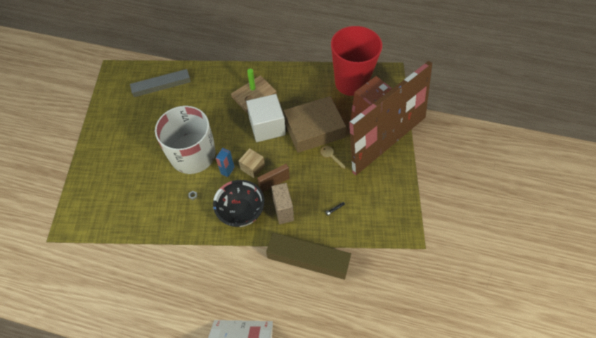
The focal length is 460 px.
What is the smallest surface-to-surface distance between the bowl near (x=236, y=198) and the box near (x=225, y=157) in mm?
Approximately 25 mm.
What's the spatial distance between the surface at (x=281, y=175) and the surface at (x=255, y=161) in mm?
Approximately 49 mm.
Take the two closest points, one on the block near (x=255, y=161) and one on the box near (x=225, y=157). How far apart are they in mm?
Approximately 11 mm.
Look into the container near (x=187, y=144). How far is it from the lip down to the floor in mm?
Approximately 74 mm.
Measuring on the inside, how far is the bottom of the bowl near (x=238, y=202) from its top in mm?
Approximately 26 mm.
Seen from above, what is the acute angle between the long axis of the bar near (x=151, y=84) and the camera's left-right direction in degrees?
Approximately 19 degrees.
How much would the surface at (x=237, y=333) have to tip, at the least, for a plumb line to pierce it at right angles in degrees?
Approximately 45 degrees.
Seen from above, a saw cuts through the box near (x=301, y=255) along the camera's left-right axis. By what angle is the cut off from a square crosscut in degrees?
Approximately 73 degrees.
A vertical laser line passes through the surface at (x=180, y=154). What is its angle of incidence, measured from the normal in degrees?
Approximately 90 degrees.
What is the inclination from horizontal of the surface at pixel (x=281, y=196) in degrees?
Approximately 0 degrees.
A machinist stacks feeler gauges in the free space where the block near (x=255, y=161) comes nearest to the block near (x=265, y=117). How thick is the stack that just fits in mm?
Approximately 31 mm.
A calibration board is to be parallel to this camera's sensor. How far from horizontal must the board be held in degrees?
Approximately 30 degrees.
